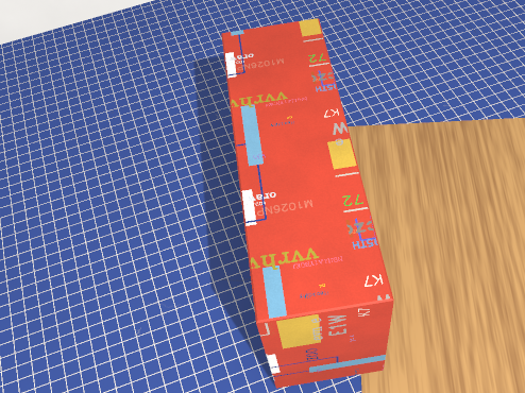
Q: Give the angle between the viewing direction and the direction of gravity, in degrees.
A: 37
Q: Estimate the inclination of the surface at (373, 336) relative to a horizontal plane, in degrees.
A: 90
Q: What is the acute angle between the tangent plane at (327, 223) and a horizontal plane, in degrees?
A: 0
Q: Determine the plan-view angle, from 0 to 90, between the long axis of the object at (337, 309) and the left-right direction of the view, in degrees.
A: 83
